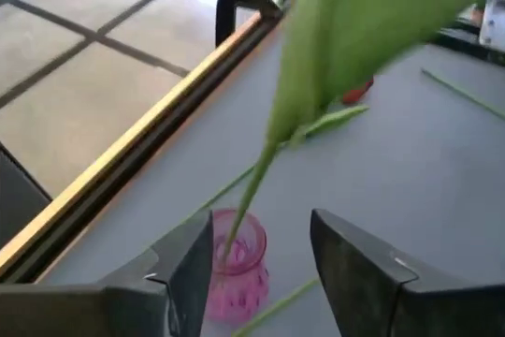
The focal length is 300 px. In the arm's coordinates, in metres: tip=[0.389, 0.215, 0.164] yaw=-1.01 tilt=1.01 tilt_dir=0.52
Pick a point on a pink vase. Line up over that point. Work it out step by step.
Pink vase: at (238, 293)
Spot straight below the gripper: (243, 299)
Error right in the picture ≈ -0.004 m
Error up in the picture ≈ 0.004 m
Picture right, in the arm's axes = (cos(yaw), sin(yaw)) = (cos(-1.01), sin(-1.01)) = (0.532, -0.847)
Picture up, in the arm's axes = (-sin(yaw), cos(yaw)) = (0.847, 0.532)
Move = error right * picture right + error up * picture up = -0.004 * (0.532, -0.847) + 0.004 * (0.847, 0.532) = (0.001, 0.006) m
Goal = tip + move = (0.389, 0.215) + (0.001, 0.006) = (0.390, 0.221) m
Distance to move = sqrt(0.001^2 + 0.006^2) = 0.006 m
Lined up before the move (within 0.02 m)? 0.006 < 0.02, so yes
